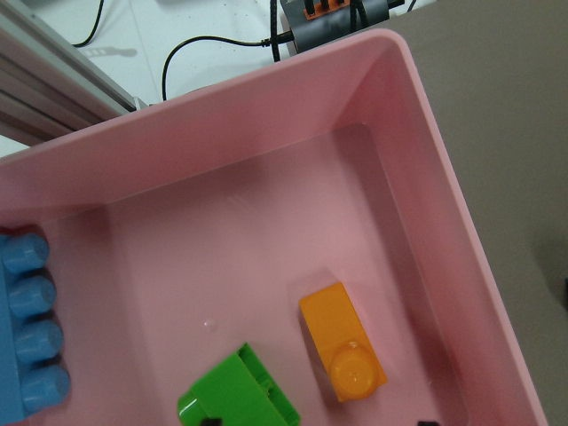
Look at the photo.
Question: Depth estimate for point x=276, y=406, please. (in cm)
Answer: Its depth is about 26.9 cm.

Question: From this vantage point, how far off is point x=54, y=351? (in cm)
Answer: Around 29.1 cm.

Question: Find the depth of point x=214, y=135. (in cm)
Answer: 25.7 cm or so.

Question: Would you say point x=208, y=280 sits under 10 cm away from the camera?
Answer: nope

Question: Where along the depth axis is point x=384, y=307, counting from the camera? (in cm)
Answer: 28.2 cm.

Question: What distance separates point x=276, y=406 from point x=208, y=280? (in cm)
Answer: Best guess: 9.7 cm.

